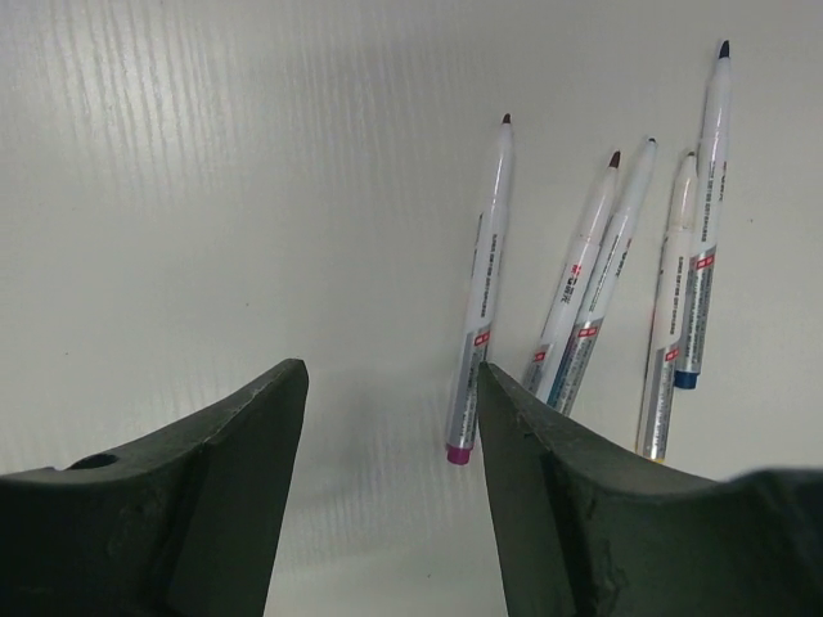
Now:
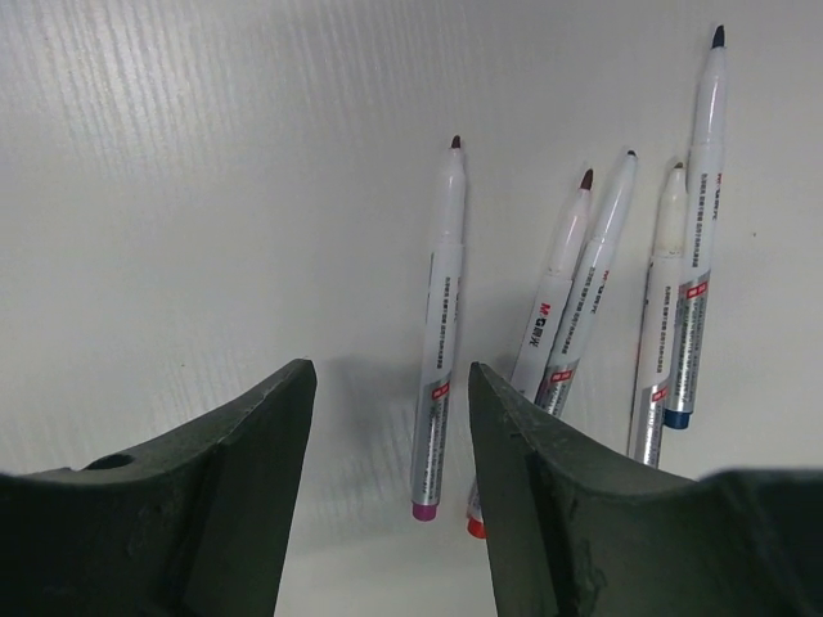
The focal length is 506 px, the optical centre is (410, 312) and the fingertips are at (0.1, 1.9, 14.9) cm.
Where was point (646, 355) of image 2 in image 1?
[660, 318]
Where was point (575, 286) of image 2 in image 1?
[602, 251]
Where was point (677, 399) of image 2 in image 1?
[686, 360]
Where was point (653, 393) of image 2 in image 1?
[666, 354]
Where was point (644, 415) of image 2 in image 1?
[658, 374]
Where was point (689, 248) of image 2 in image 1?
[699, 225]
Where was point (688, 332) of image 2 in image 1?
[697, 299]
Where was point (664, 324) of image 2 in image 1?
[677, 290]
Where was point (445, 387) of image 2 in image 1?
[486, 335]
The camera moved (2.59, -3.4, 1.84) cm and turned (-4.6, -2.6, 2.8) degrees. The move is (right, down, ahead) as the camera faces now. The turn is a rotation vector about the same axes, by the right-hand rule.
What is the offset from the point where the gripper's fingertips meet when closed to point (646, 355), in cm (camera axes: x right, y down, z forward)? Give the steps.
Match in image 1: (660, 318)
Lens distortion: small
Corrected for the turn = (660, 318) rotated by (4.6, 2.6, -2.8) degrees = (689, 264)
Shift in y = 264 - 355 = -91 px
Pixels from centre = 264 - 312 = -48 px
Depth = (focal length · move down - pixels from centre · move ahead) / shift = (506 · (-3.4) - (-48) · 1.84) / (-91) = (-1720.4 - (-88.32)) / (-91) = -1632.08 / (-91) = 17.9 cm
Right of the camera = (x - centre x) · depth / focal length = (646 - 410) · 17.9 / 506 = 8.3 cm
Down from the camera = (y - centre y) · depth / focal length = (355 - 312) · 17.9 / 506 = 1.5 cm
From the fingertips = (right, down, depth) - fingertips = (8.3, 1.5, 17.9) - (0.1, 1.9, 14.9) = (8.2, -0.4, 3.0) cm
Between the fingers? no
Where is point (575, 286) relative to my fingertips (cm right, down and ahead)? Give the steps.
Match in image 1: (602, 251)
Lens distortion: small
Corrected for the turn = (602, 251) rotated by (4.6, 2.6, -2.8) degrees = (627, 198)
Shift in y = 198 - 286 = -88 px
Pixels from centre = 198 - 312 = -114 px
Depth = (focal length · move down - pixels from centre · move ahead) / shift = (506 · (-3.4) - (-114) · 1.84) / (-88) = (-1720.4 - (-209.76)) / (-88) = -1510.64 / (-88) = 17.2 cm
Right of the camera = (x - centre x) · depth / focal length = (575 - 410) · 17.2 / 506 = 5.6 cm
Down from the camera = (y - centre y) · depth / focal length = (286 - 312) · 17.2 / 506 = -0.9 cm
From the fingertips = (right, down, depth) - fingertips = (5.6, -0.9, 17.2) - (0.1, 1.9, 14.9) = (5.5, -2.8, 2.3) cm
Between the fingers? no
